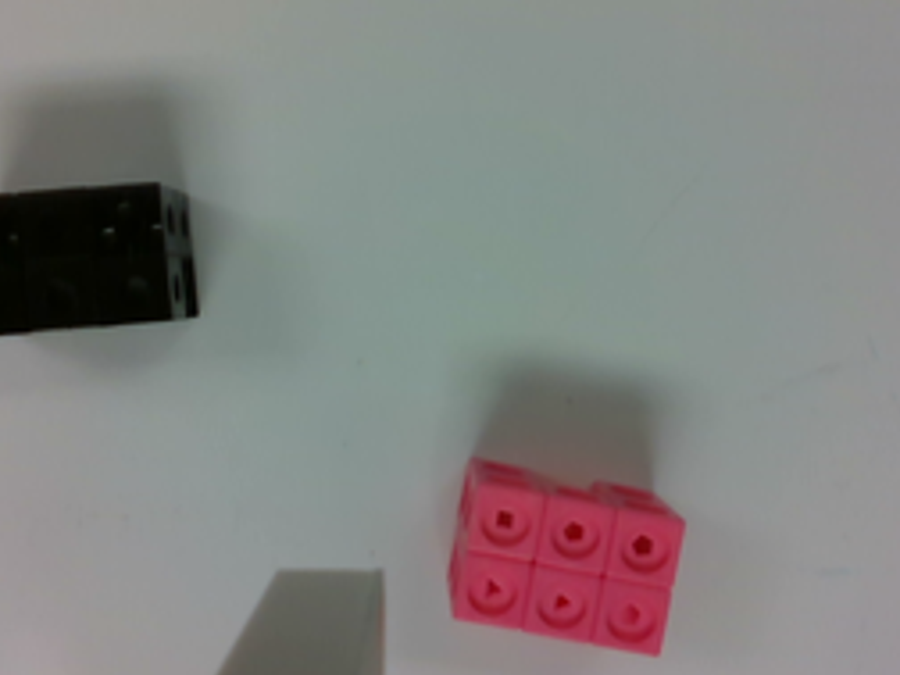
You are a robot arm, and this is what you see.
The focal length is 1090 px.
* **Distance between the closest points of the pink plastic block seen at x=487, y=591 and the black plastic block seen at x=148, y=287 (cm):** 10
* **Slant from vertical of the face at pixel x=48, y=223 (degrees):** 88
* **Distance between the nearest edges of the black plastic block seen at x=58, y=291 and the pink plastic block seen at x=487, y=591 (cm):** 12
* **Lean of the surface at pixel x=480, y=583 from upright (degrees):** 84
